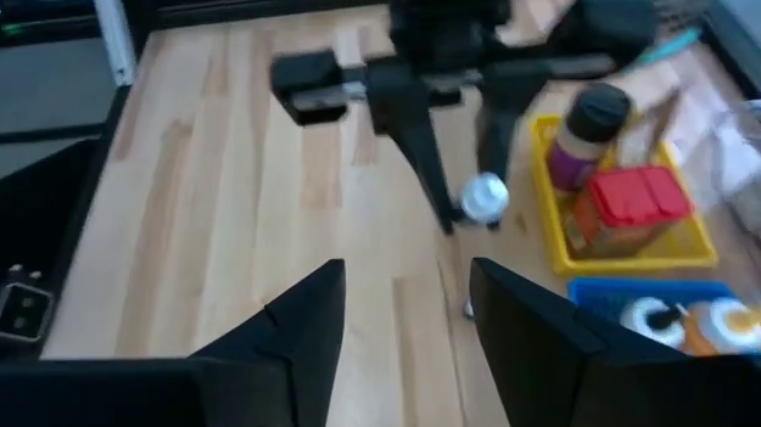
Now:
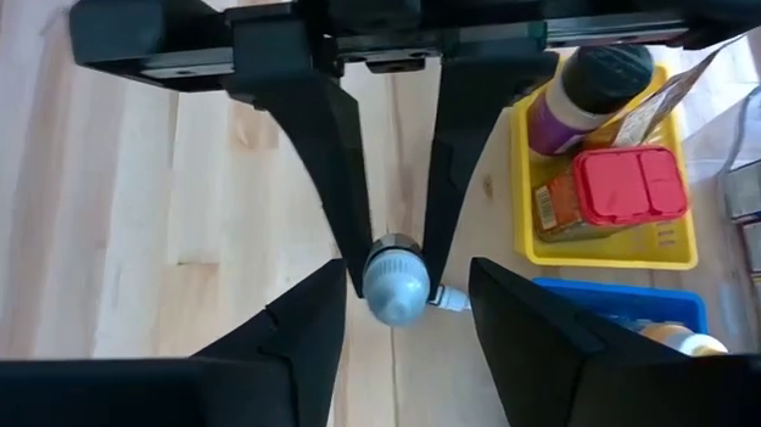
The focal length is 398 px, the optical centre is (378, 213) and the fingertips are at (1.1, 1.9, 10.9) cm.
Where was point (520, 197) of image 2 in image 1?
[550, 226]
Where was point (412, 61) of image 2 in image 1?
[456, 94]
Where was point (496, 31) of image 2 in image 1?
[515, 64]
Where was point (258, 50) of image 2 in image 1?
[384, 77]
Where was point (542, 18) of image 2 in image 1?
[539, 57]
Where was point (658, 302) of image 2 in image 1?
[688, 292]
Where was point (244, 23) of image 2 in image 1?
[375, 63]
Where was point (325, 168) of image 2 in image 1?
[423, 146]
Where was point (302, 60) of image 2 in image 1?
[410, 80]
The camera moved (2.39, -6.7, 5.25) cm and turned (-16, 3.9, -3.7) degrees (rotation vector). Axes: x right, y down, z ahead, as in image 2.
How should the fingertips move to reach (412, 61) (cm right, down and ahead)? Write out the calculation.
Match in image 1: (456, 94)
Lens distortion: small
Corrected for the turn = (456, 94) rotated by (16, -3.9, 3.7) degrees = (449, -34)
Parallax in y = -34 - 61 = -95 px
Pixels from centre = -34 - 213 = -247 px
Depth = (focal length * move down - pixels from centre * move ahead) / parallax = (398 * (-6.7) - (-247) * 5.25) / (-95) = (-2666.6 - (-1296.75)) / (-95) = -1369.85 / (-95) = 14.4 cm
Right of the camera = (x - centre x) * depth / focal length = (412 - 378) * 14.4 / 398 = 1.2 cm
Down from the camera = (y - centre y) * depth / focal length = (61 - 213) * 14.4 / 398 = -5.5 cm
From the fingertips = (right, down, depth) - fingertips = (1.2, -5.5, 14.4) - (1.1, 1.9, 10.9) = (0.1, -7.4, 3.5) cm
Would the fingertips close on that exact spot? no
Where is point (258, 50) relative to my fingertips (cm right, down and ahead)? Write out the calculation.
Match in image 1: (384, 77)
Lens distortion: small
Corrected for the turn = (384, 77) rotated by (16, -3.9, 3.7) degrees = (370, -64)
Parallax in y = -64 - 50 = -114 px
Pixels from centre = -64 - 213 = -277 px
Depth = (focal length * move down - pixels from centre * move ahead) / parallax = (398 * (-6.7) - (-277) * 5.25) / (-114) = (-2666.6 - (-1454.25)) / (-114) = -1212.35 / (-114) = 10.6 cm
Right of the camera = (x - centre x) * depth / focal length = (258 - 378) * 10.6 / 398 = -3.2 cm
Down from the camera = (y - centre y) * depth / focal length = (50 - 213) * 10.6 / 398 = -4.3 cm
From the fingertips = (right, down, depth) - fingertips = (-3.2, -4.3, 10.6) - (1.1, 1.9, 10.9) = (-4.3, -6.2, -0.3) cm
Would the fingertips close on that exact spot? no
